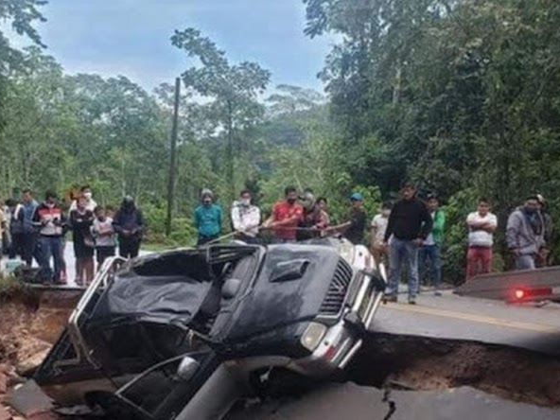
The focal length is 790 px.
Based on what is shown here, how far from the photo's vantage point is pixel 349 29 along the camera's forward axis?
771 inches

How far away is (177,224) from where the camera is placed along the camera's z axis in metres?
36.6

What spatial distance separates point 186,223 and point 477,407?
31276 mm

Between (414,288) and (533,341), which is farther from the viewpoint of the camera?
(414,288)

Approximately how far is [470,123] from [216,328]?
1509cm

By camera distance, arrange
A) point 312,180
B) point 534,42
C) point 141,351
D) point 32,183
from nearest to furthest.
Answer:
point 141,351, point 534,42, point 312,180, point 32,183

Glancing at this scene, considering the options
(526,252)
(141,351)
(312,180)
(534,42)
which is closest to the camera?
(141,351)

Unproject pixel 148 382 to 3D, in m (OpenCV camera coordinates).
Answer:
(-1.00, 1.31, 5.93)

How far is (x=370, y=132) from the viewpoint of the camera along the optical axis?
25037mm

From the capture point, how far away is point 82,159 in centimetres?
4647

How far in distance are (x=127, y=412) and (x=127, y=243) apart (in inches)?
210

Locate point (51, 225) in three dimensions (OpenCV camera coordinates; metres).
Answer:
(-3.52, 0.24, 12.01)

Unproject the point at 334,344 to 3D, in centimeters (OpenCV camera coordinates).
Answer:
(41, 103, 599)

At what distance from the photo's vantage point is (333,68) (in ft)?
92.8

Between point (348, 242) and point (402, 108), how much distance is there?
16.2 meters

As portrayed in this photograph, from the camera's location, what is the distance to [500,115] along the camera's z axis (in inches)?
678

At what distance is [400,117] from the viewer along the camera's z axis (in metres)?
23.1

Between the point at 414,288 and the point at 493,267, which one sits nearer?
the point at 414,288

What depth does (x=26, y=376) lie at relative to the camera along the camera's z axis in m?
9.09

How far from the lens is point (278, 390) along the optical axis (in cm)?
658

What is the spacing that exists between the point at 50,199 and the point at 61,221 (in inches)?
16.2

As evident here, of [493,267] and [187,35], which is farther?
[187,35]

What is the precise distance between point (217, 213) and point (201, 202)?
28cm
